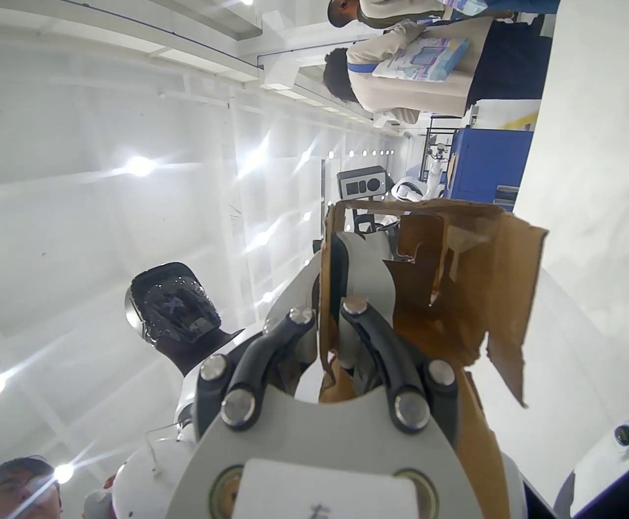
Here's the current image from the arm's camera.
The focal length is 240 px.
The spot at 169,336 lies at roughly 0.49 m from the camera.
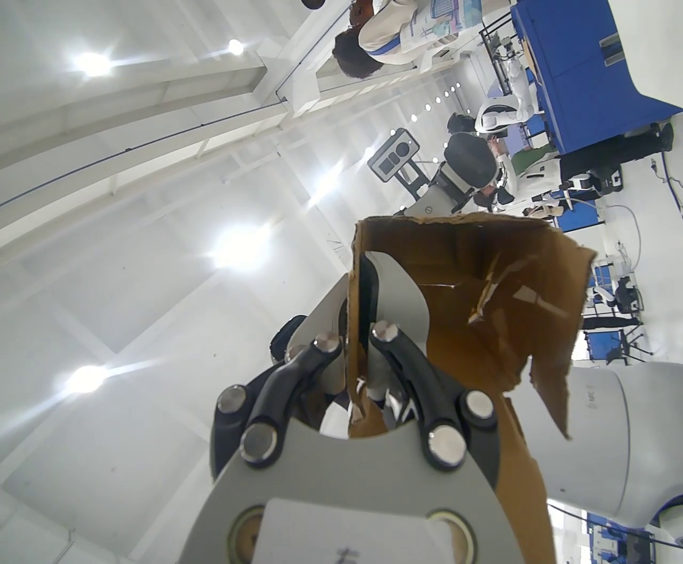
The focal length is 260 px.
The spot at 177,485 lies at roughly 3.21 m from the camera.
